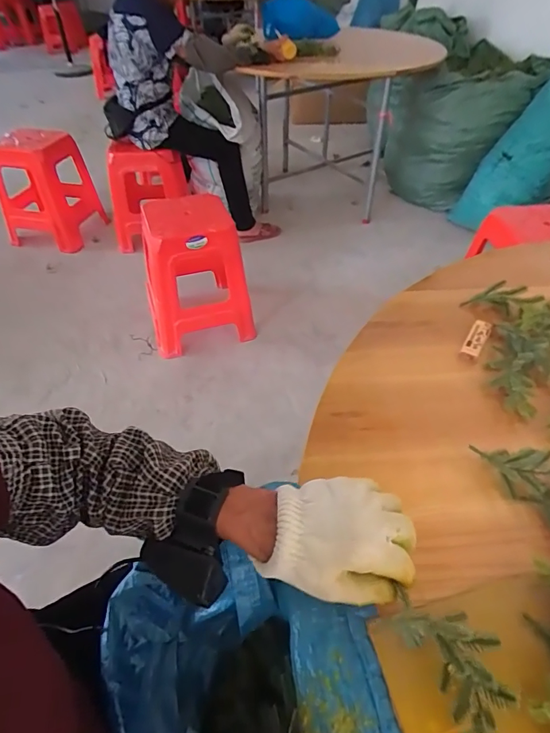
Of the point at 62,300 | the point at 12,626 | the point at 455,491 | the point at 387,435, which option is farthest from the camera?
the point at 62,300

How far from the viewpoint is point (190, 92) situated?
195.6cm

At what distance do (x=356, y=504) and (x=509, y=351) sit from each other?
0.36 meters

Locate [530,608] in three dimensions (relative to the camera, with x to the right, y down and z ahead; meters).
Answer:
(0.204, 0.193, 0.344)

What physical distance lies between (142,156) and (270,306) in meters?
0.79

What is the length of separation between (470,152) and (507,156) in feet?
0.94

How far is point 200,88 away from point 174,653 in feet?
6.79

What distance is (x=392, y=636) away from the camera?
0.33 metres

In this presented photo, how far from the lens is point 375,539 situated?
1.004 feet

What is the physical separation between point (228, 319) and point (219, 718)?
1254 mm

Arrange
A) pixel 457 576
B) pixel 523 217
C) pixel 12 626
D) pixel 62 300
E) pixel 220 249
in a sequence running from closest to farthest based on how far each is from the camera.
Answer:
1. pixel 12 626
2. pixel 457 576
3. pixel 220 249
4. pixel 523 217
5. pixel 62 300

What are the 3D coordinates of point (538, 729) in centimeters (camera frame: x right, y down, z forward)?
(17.7, 24.4, 29.0)

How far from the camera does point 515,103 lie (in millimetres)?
2220

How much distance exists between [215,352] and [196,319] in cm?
14.5

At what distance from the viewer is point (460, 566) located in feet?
1.23

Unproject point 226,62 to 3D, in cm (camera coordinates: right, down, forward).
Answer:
(-17.1, -107.6, 152.3)

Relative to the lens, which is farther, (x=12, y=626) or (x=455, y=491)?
(x=455, y=491)

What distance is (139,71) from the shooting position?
147.3 centimetres

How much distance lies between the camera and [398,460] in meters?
0.45

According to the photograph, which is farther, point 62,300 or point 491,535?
point 62,300

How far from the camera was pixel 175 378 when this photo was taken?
1.59 meters

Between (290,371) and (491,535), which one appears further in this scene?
(290,371)

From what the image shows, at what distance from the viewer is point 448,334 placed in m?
0.60
